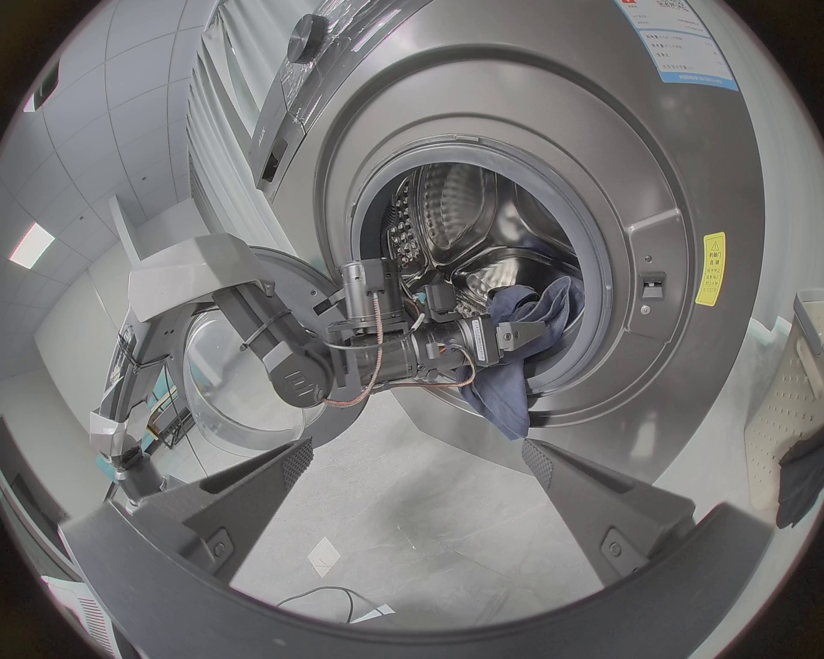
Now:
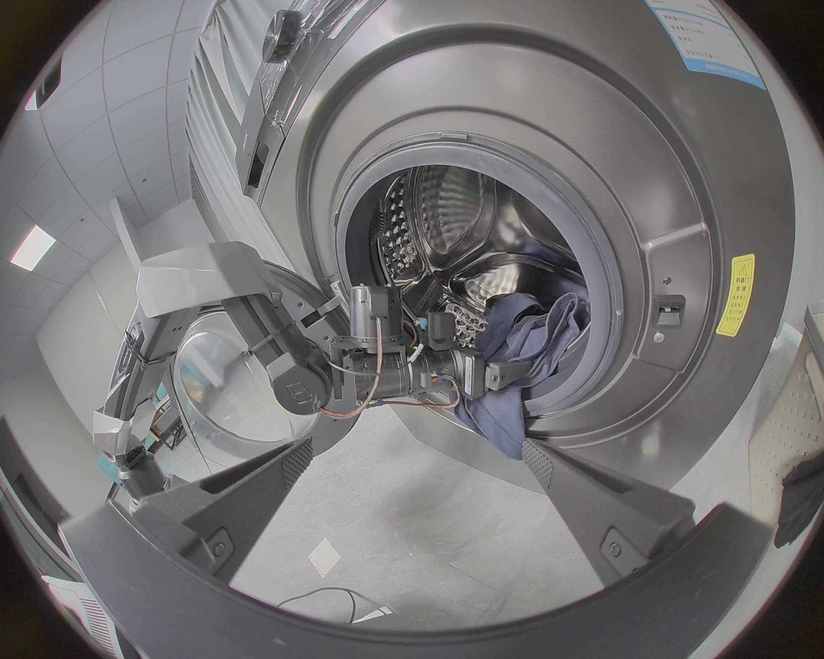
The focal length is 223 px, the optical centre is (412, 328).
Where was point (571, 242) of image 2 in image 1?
[566, 228]
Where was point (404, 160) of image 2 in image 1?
[421, 157]
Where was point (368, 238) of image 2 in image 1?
[380, 231]
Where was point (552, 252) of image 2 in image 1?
[549, 246]
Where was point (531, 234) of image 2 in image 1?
[529, 230]
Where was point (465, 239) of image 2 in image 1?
[467, 235]
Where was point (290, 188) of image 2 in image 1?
[307, 182]
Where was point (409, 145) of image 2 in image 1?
[426, 144]
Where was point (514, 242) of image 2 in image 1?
[513, 237]
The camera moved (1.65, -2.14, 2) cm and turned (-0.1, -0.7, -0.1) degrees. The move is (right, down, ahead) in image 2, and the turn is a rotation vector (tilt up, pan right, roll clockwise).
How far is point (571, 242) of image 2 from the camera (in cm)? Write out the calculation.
Same point in image 1: (566, 228)
Lens distortion: too large to triangulate
Estimated depth: about 11.3 cm
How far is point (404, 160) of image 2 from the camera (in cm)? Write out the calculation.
Same point in image 1: (421, 157)
Lens distortion: too large to triangulate
Estimated depth: about 14.1 cm
